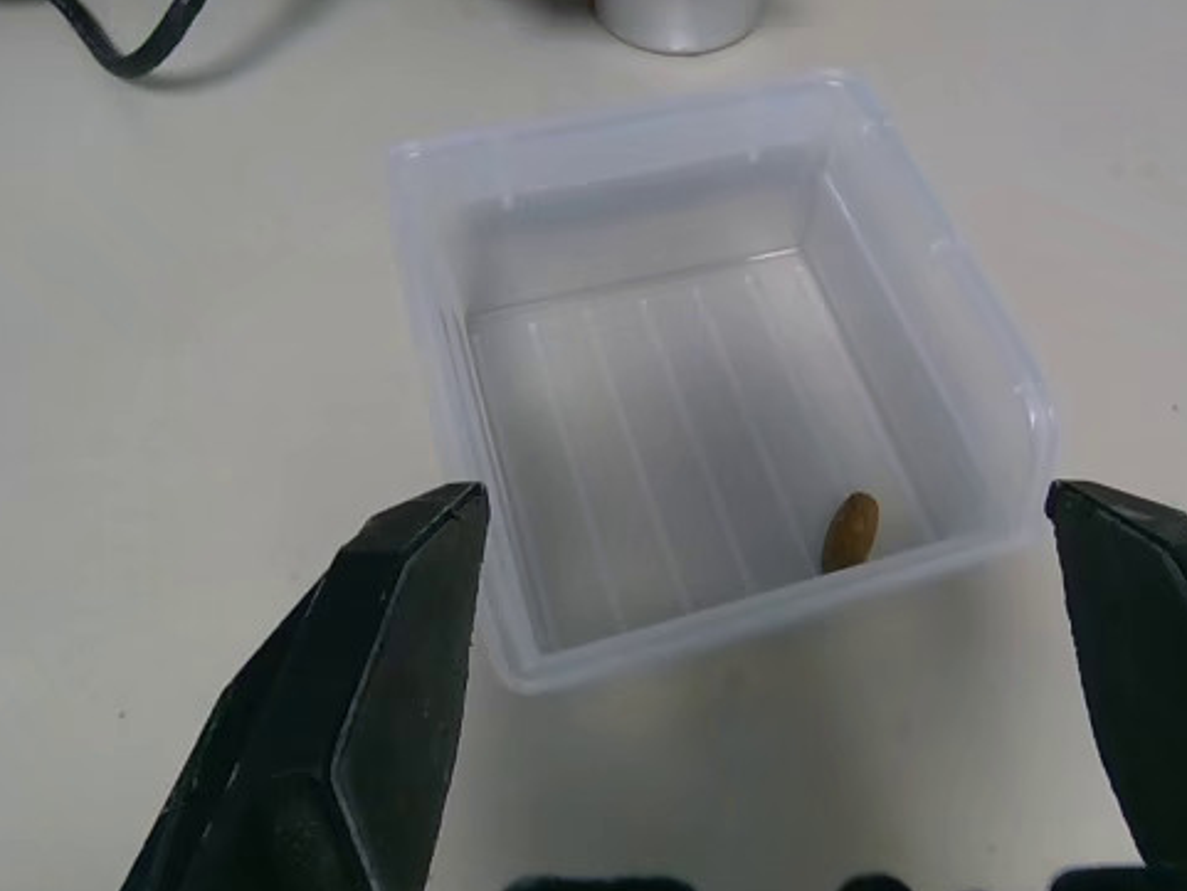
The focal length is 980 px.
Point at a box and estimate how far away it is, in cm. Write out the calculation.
Pixel: (818, 324)
Edge pixels: (667, 105), (791, 624)
Span in the image = sqrt((791 - 667)**2 + (624 - 105)**2) = 534 px
Real span ~ 11.4 cm
Distance = focal length * real span / span in the image = 980 * 11.4 / 534 = 20.9 cm
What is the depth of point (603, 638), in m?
0.190
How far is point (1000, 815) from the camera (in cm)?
17.6
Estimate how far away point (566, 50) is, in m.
0.282
